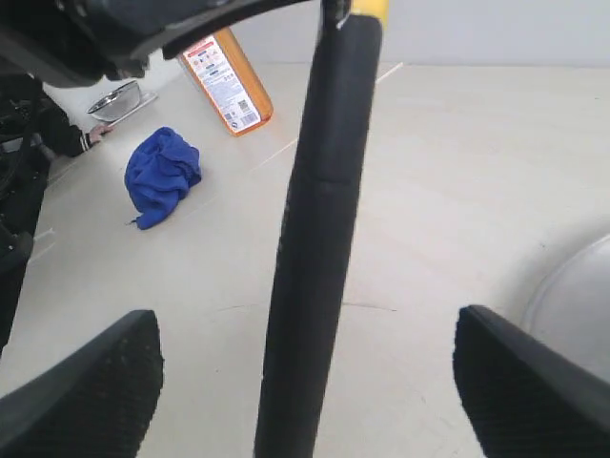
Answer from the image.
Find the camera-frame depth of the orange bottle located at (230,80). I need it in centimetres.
82.7 centimetres
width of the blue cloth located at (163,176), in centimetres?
14.1 centimetres
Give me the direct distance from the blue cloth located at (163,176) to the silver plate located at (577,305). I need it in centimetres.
61.9 centimetres
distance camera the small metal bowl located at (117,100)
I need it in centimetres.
179.9 centimetres
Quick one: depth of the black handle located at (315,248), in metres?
0.113 metres
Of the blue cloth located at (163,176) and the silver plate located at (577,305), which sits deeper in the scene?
The blue cloth
